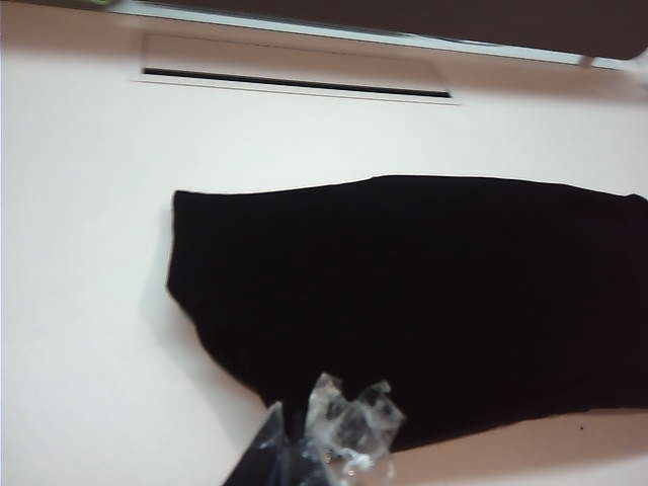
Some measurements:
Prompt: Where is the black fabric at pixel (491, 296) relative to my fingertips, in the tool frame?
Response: 12.6 cm to the right, 12.2 cm down and 22.0 cm forward

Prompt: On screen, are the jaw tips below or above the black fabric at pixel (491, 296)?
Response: Below

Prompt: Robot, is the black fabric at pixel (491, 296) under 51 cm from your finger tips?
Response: Yep

